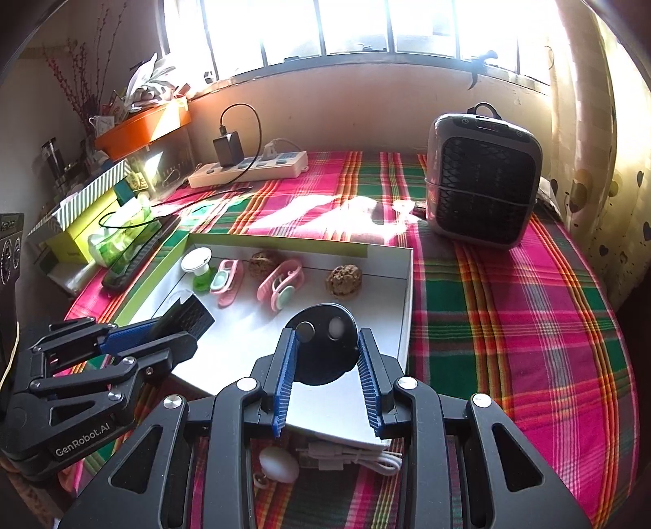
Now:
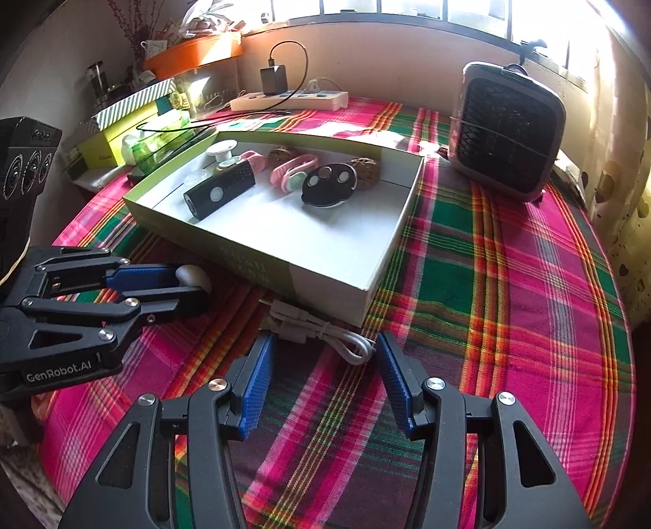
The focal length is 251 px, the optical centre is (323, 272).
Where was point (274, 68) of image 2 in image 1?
[226, 137]
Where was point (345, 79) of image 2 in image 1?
[300, 134]
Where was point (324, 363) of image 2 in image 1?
[363, 480]
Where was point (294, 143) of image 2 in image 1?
[272, 246]
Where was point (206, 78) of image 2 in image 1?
[160, 154]
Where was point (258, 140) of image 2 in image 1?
[232, 242]
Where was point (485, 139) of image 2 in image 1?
[464, 200]
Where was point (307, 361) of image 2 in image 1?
[348, 481]
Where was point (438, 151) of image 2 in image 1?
[413, 212]
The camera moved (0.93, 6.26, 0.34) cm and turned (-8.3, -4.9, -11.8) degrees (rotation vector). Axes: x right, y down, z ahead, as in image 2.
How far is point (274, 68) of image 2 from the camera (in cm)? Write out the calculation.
Match in image 1: (226, 137)
Lens distortion: too large to triangulate
Depth by eye ≈ 36.2 cm
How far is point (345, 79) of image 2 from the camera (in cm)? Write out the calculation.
Match in image 1: (300, 134)
Lens distortion: too large to triangulate
Depth by eye ≈ 44.8 cm
